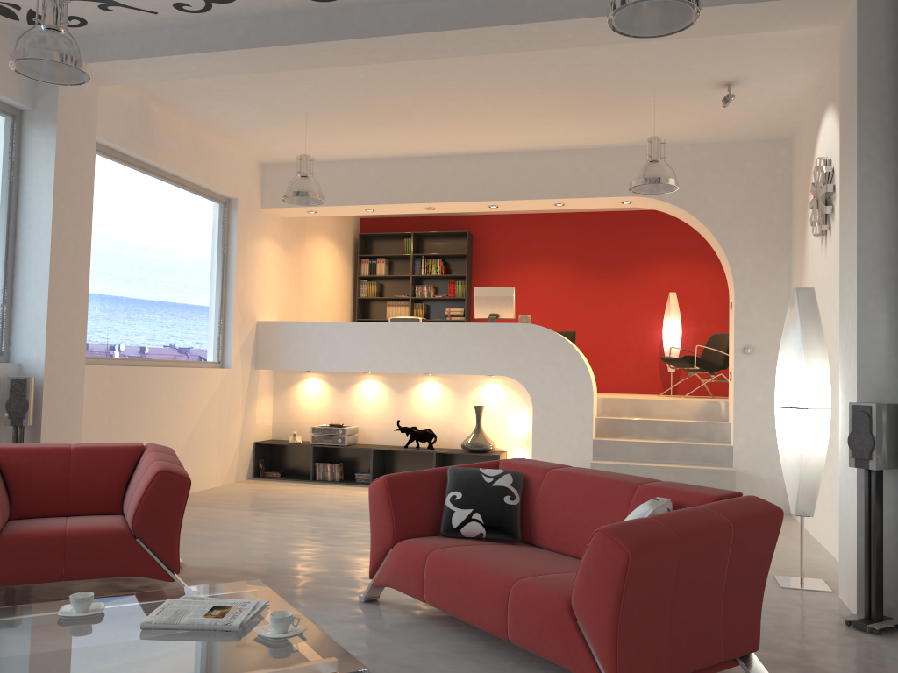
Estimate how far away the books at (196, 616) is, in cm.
282.3
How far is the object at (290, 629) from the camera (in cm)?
267.3
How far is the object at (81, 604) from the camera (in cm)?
283.5
